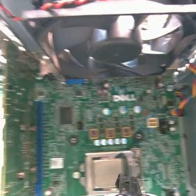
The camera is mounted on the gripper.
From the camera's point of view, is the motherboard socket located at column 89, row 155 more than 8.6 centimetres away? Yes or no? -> Yes.
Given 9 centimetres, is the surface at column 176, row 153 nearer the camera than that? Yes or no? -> No.
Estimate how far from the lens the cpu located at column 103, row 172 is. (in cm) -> 19.9
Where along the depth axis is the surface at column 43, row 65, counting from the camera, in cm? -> 21.2
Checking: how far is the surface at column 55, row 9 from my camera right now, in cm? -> 8.7
